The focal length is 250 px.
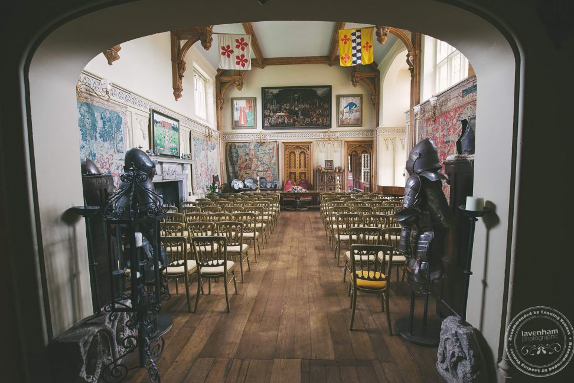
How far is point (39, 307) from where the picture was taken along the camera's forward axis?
5.94 feet

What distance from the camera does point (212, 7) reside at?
5.95 ft

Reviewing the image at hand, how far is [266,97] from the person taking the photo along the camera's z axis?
42.7ft

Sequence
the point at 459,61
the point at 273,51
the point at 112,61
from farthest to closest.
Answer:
the point at 273,51 > the point at 459,61 > the point at 112,61

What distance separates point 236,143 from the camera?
523 inches

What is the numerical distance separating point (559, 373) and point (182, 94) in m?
10.2

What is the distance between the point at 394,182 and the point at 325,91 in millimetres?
5822

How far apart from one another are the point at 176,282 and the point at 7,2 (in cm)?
306

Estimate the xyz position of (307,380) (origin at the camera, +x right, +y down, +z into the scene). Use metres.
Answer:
(0.17, 1.51, 1.99)

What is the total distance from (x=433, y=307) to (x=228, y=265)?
8.76 feet

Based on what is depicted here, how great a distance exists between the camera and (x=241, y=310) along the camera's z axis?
3074mm

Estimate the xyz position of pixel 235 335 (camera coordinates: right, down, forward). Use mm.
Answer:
(-526, 1489, 2584)

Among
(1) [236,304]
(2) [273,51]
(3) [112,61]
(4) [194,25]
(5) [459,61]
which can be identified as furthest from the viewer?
(2) [273,51]

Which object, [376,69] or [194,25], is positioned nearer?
[194,25]

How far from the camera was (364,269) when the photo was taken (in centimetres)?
417

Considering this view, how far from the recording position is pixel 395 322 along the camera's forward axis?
2705mm

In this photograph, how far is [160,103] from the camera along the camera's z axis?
732cm

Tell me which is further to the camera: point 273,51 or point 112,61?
point 273,51

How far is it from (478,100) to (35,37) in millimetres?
3310

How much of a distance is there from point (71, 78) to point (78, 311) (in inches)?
76.8

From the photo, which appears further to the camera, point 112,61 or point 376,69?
point 376,69

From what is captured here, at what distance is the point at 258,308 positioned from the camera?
10.1ft

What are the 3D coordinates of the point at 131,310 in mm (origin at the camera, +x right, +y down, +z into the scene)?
(-1209, 927, 1960)
